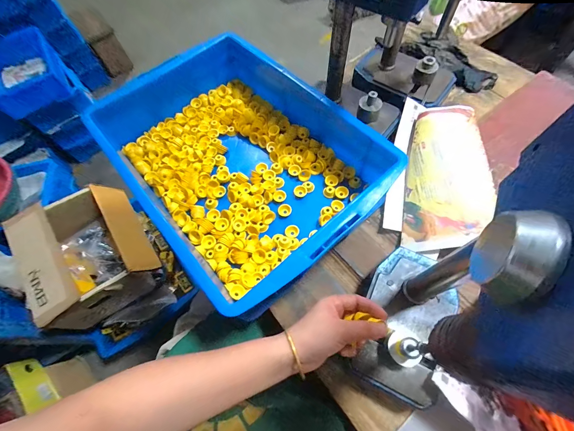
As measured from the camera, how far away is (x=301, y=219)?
49.8cm

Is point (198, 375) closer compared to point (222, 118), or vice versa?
point (198, 375)

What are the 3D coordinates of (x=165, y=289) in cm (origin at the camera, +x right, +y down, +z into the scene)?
(-40.4, 24.7, 90.6)

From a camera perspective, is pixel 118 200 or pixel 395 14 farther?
pixel 118 200

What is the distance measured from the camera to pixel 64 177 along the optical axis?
3.125ft

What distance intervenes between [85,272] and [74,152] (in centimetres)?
77.6

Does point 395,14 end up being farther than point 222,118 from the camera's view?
No

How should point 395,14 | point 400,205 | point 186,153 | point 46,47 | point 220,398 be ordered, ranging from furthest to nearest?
point 46,47 → point 186,153 → point 400,205 → point 395,14 → point 220,398

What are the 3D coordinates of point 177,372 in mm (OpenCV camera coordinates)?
(-112, 160, 279)

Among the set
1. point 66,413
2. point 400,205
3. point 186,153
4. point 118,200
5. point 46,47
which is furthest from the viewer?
point 46,47

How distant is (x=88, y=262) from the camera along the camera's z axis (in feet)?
2.587

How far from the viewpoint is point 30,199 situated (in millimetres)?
831

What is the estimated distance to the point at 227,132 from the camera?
59.8 cm

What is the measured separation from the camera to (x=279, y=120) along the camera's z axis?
1.923ft

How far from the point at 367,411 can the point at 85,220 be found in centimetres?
90.6

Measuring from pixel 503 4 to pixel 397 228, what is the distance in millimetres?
1372

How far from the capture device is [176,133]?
59.3 centimetres

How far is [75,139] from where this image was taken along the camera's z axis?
1.237 metres

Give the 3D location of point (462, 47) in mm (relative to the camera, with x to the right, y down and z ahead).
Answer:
(422, -403, 654)

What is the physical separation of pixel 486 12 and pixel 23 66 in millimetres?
1934

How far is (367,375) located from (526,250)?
0.311m

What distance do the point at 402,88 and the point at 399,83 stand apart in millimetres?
18

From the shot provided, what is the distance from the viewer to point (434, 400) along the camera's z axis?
0.341 meters
